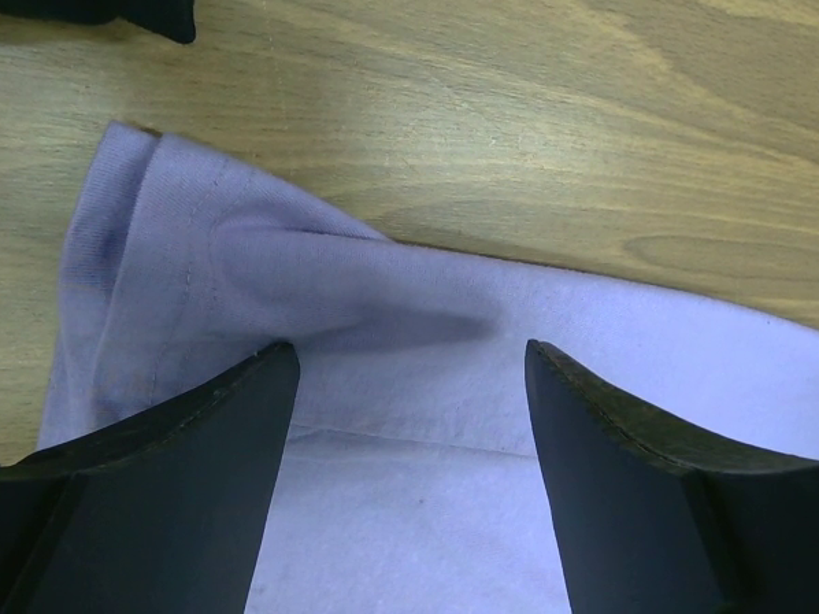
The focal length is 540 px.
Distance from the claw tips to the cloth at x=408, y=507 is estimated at sixty-eight millimetres.
